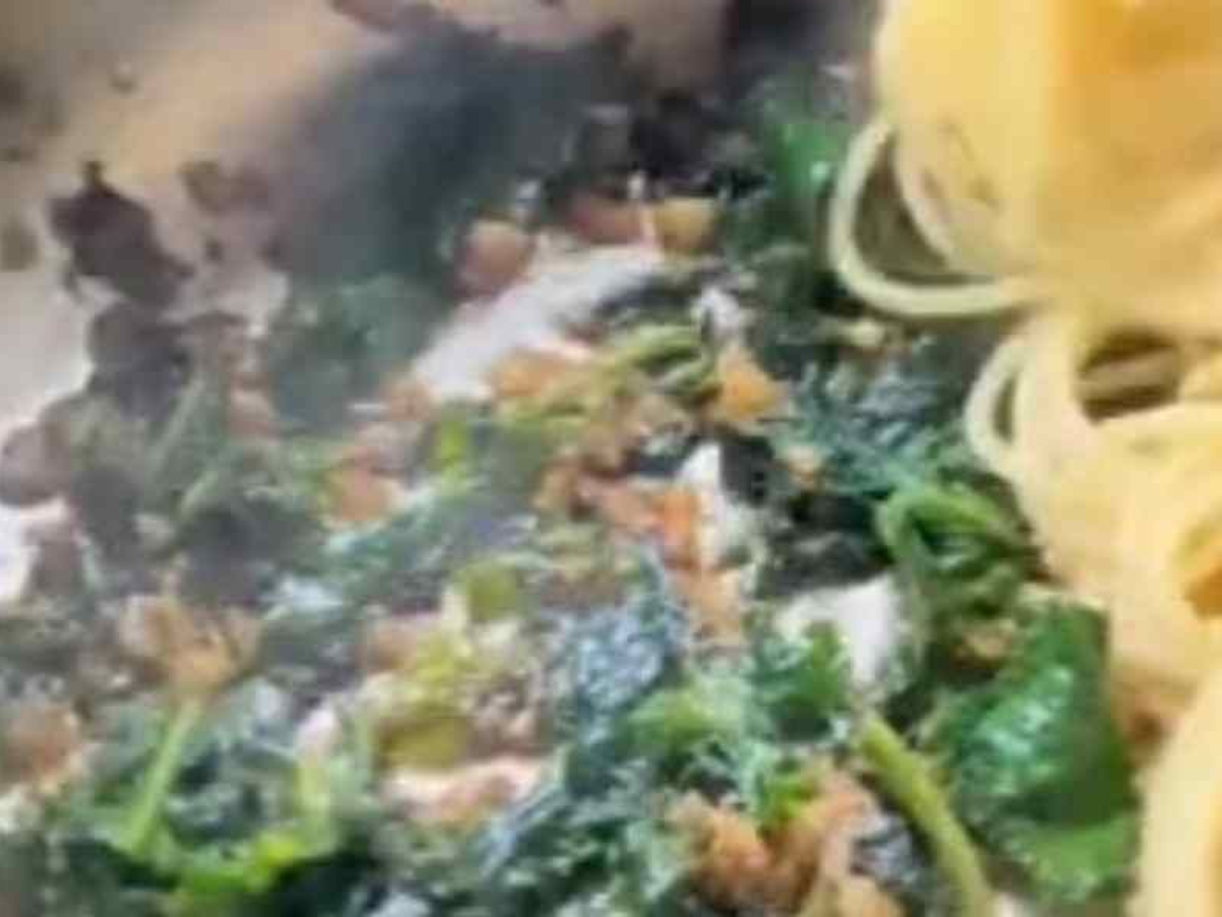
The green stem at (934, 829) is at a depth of 0.73 meters.
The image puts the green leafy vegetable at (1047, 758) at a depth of 0.73 meters.
